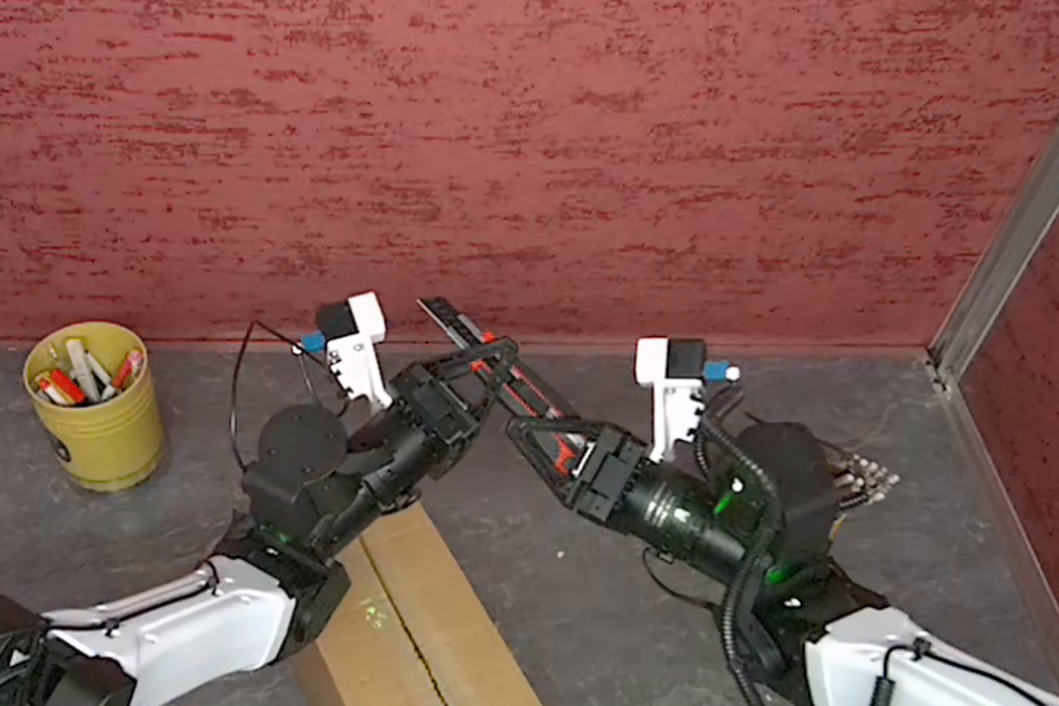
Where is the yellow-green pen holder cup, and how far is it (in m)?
(92, 382), 1.052 m
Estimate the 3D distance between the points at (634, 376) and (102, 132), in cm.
60.0
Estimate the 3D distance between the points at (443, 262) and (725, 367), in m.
0.485
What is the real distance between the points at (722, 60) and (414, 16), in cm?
28.9
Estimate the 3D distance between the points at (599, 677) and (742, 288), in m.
0.493
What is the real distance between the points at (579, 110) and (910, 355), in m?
0.531
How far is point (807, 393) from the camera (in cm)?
120.1
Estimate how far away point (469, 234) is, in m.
1.136
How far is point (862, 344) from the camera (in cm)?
126.8
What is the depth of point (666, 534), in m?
0.720
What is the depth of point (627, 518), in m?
0.733
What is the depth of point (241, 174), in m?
1.076
